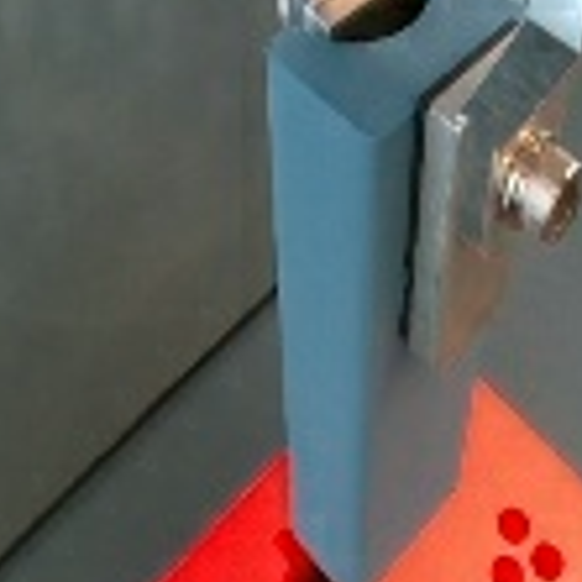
Prompt: What is the distance between the spot at column 44, row 448 and the spot at column 411, row 97, measured point to point? (Unit: centimetres) Answer in a sentence.
Response: The direct distance between the spot at column 44, row 448 and the spot at column 411, row 97 works out to 34.4 cm.

Prompt: I want to know how far the spot at column 44, row 448 is from the camera. (Unit: centimetres) Answer in a sentence.
Response: Relative to the camera, the spot at column 44, row 448 sits at a depth of 42.6 cm.

Prompt: what is distance of the spot at column 254, row 233 to the camera
(Unit: centimetres) Answer in a sentence.
Response: The scene depth at the spot at column 254, row 233 is 49.1 cm.

Prompt: Is it the spot at column 401, row 65 or the spot at column 553, row 270 that's closer to the camera? Answer in a sentence.
Response: The nearer to the camera, of the spot at column 401, row 65 and the spot at column 553, row 270, is the spot at column 401, row 65.

Prompt: Distance of the spot at column 411, row 97 from the lens? (Unit: centimetres) Answer in a sentence.
Response: The z-distance from the camera to the spot at column 411, row 97 is 12.4 cm.

Prompt: How much farther away does the spot at column 28, row 296 sit than the spot at column 343, row 427? (Unit: centimetres) Answer in a sentence.
Response: The depth gap between the spot at column 343, row 427 and the farther spot at column 28, row 296 is 25.3 cm.

